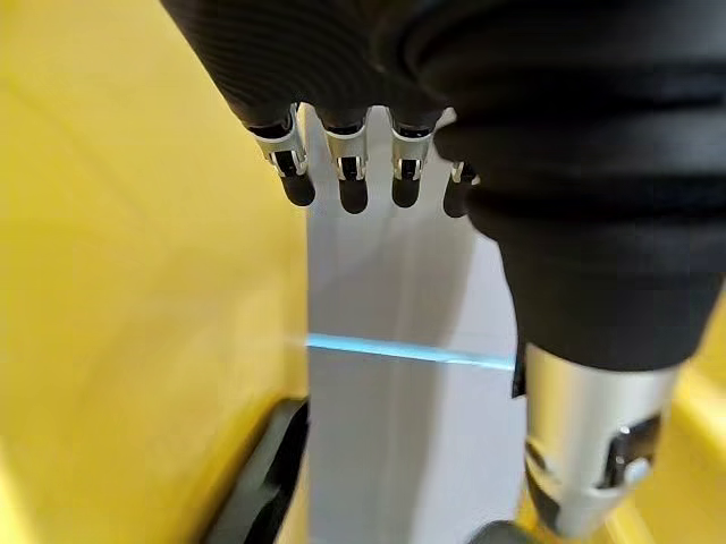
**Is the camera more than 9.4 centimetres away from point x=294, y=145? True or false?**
true

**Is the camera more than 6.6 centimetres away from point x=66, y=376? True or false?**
true

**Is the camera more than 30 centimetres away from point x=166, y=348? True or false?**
false

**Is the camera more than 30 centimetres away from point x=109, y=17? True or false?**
false

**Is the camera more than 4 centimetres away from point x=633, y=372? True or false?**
true

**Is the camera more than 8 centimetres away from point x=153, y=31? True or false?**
true

